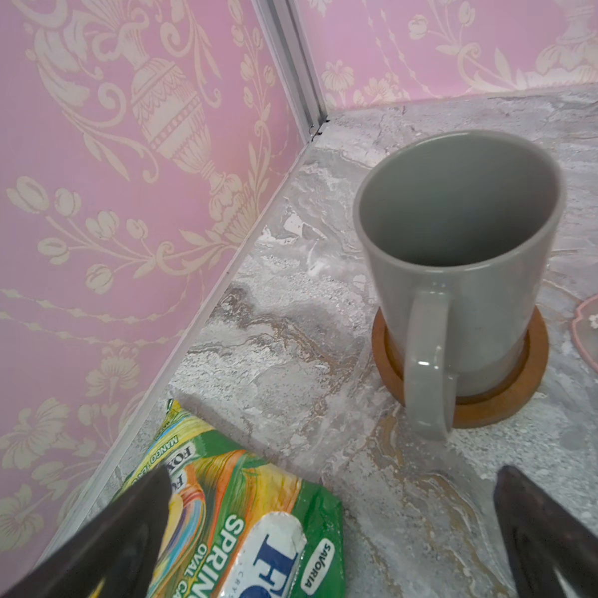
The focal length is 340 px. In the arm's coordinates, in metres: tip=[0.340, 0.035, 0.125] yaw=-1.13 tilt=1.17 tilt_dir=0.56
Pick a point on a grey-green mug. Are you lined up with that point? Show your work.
Grey-green mug: pixel (460, 204)
Where the gripper would land if lowered vertically: (388, 532)
Offset right in the picture ≈ 0.065 m
Offset up in the picture ≈ 0.125 m
Picture right, in the arm's axes = (cos(yaw), sin(yaw)) = (cos(-1.13), sin(-1.13)) = (0.427, -0.904)
Picture up, in the arm's axes = (-sin(yaw), cos(yaw)) = (0.904, 0.427)
Move = offset right × picture right + offset up × picture up = 0.065 × (0.427, -0.904) + 0.125 × (0.904, 0.427) = (0.141, -0.005) m
Goal = tip + move = (0.340, 0.035) + (0.141, -0.005) = (0.481, 0.030) m
Length of the move = √(0.141² + (-0.005)²) = 0.141 m
Lined up (within 0.02 m)? 0.141 ≥ 0.02, so no
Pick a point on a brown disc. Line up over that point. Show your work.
Brown disc: pixel (480, 409)
Where the gripper would land if lowered vertically: (388, 532)
Offset right in the picture ≈ 0.061 m
Offset up in the picture ≈ 0.051 m
Picture right, in the arm's axes = (cos(yaw), sin(yaw)) = (cos(-1.13), sin(-1.13)) = (0.427, -0.904)
Picture up, in the arm's axes = (-sin(yaw), cos(yaw)) = (0.904, 0.427)
Move = offset right × picture right + offset up × picture up = 0.061 × (0.427, -0.904) + 0.051 × (0.904, 0.427) = (0.072, -0.033) m
Goal = tip + move = (0.340, 0.035) + (0.072, -0.033) = (0.412, 0.002) m
Length of the move = √(0.072² + (-0.033)²) = 0.079 m
Lined up before the move (within 0.02 m)? 0.079 ≥ 0.02, so no
